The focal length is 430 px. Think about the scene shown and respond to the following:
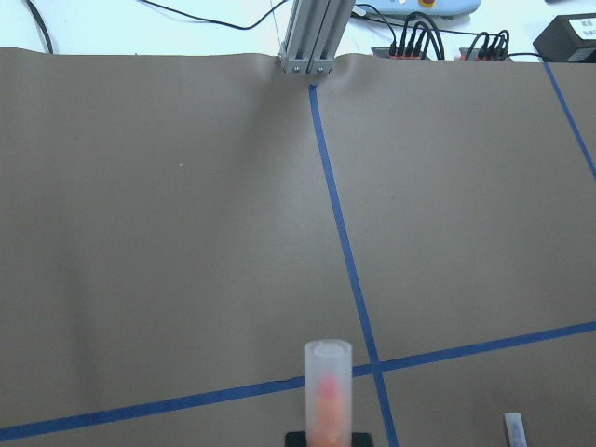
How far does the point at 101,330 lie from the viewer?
1.313 ft

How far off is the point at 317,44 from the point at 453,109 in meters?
0.215

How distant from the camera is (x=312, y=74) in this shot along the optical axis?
1.859ft

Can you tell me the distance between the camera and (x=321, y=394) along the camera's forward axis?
13.7 cm

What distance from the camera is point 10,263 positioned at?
1.332 feet

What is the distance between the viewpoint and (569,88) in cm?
67.0

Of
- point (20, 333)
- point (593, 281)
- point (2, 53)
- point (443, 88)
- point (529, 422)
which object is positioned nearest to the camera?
point (20, 333)

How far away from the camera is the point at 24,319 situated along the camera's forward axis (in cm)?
39.0

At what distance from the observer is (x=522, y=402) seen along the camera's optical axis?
0.459 meters

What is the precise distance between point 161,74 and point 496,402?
529 mm

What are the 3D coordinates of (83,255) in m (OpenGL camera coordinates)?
(-0.210, -0.030, -0.423)

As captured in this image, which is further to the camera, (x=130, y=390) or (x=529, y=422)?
(x=529, y=422)

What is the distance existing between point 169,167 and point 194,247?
0.322 feet

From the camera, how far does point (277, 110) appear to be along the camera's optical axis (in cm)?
53.7

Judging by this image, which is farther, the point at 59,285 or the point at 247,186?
the point at 247,186

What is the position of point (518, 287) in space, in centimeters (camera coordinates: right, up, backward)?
(26.1, -7.3, -51.2)

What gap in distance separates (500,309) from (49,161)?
0.520 meters

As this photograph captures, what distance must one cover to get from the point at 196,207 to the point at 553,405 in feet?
1.449

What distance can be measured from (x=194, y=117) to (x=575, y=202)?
511mm

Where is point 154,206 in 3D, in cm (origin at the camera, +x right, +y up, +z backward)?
(-15.2, 2.0, -45.7)

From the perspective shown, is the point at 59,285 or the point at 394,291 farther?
the point at 394,291

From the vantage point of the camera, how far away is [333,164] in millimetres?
525

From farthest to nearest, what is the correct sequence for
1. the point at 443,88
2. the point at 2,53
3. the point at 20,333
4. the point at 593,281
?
the point at 443,88 > the point at 593,281 > the point at 2,53 > the point at 20,333
